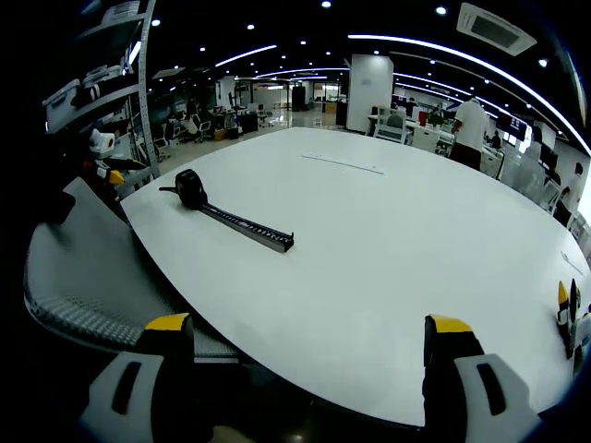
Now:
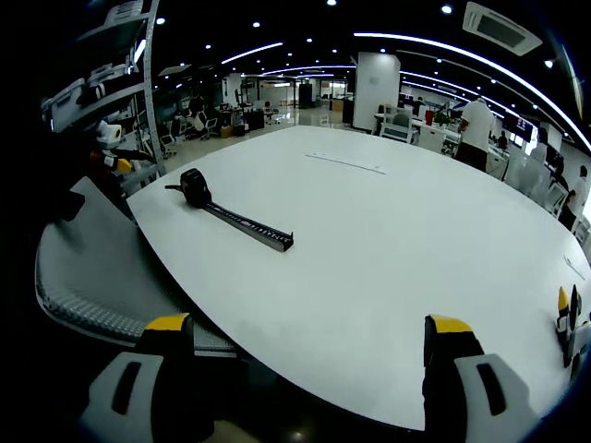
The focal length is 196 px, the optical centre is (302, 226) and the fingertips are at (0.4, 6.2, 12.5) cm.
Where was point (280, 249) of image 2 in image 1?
[280, 249]
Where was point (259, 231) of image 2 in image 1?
[258, 231]
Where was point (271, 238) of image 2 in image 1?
[271, 239]
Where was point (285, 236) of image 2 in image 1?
[285, 237]
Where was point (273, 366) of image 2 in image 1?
[278, 371]
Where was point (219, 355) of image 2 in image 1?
[220, 361]
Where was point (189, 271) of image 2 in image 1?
[186, 274]
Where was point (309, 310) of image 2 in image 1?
[312, 312]
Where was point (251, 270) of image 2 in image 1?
[250, 272]
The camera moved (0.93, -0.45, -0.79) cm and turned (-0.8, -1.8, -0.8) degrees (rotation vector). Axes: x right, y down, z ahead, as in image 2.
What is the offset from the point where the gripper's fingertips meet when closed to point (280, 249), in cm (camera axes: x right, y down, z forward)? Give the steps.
Same point in image 1: (280, 249)
Lens distortion: small
Corrected for the turn = (280, 249) rotated by (0.8, 1.8, 0.8) degrees = (286, 246)
Disparity in x = 286 - 280 = 6 px, too small to triangulate
Depth by eye: about 31.3 cm
Right of the camera = (x - centre x) * depth / focal length = (280 - 302) * 31.3 / 196 = -3.5 cm
Down from the camera = (y - centre y) * depth / focal length = (249 - 226) * 31.3 / 196 = 3.7 cm
From the fingertips = (right, down, depth) - fingertips = (-3.5, 3.7, 31.3) - (0.4, 6.2, 12.5) = (-3.9, -2.5, 18.8) cm
Between the fingers? no
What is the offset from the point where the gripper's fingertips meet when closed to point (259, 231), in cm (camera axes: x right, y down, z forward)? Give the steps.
Same point in image 1: (258, 231)
Lens distortion: small
Corrected for the turn = (258, 231) rotated by (0.8, 1.8, 0.8) degrees = (264, 228)
Disparity in x = 264 - 259 = 5 px, too small to triangulate
Depth by eye: about 33.7 cm
Right of the camera: about -7.3 cm
Down from the camera: about 0.7 cm
From the fingertips = (right, down, depth) - fingertips = (-7.3, 0.7, 33.7) - (0.4, 6.2, 12.5) = (-7.7, -5.5, 21.2) cm
Between the fingers? no
